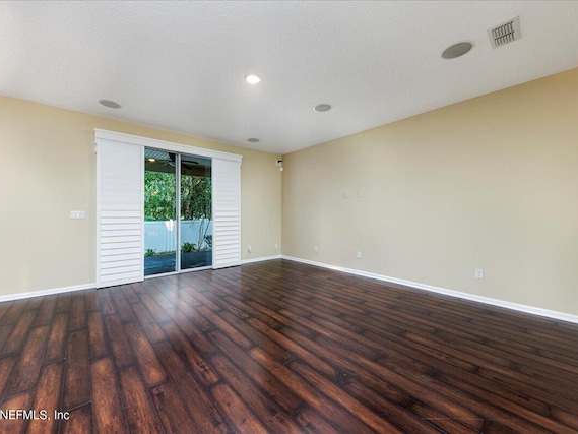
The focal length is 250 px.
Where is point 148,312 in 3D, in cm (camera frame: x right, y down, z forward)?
(-172, 117, 297)

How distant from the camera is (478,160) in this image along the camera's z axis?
11.1 ft

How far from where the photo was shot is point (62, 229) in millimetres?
3677

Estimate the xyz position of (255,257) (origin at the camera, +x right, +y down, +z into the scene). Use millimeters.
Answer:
(-850, 1013, 6122)

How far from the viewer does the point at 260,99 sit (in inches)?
135

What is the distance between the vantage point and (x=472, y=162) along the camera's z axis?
3443 millimetres

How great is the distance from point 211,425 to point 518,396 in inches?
78.1

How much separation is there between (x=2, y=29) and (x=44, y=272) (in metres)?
3.07

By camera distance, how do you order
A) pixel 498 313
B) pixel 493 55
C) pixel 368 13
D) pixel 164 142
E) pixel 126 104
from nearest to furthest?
pixel 368 13, pixel 493 55, pixel 498 313, pixel 126 104, pixel 164 142

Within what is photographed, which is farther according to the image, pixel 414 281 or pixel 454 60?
pixel 414 281

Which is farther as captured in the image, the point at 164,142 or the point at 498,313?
the point at 164,142

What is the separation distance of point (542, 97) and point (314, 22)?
290cm

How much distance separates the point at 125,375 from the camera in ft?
5.94

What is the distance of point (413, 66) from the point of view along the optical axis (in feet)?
8.87

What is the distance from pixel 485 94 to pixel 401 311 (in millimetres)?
3058

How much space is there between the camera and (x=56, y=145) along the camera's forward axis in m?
3.64

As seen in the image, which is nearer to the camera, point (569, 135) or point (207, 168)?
point (569, 135)

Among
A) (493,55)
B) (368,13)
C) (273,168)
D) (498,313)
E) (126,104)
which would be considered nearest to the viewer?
(368,13)

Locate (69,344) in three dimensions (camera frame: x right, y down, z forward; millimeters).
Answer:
(-2053, 1184, 2242)

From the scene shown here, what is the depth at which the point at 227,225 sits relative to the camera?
215 inches

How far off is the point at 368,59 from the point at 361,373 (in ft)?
9.60

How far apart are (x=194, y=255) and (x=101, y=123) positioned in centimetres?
286

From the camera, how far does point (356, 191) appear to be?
192 inches
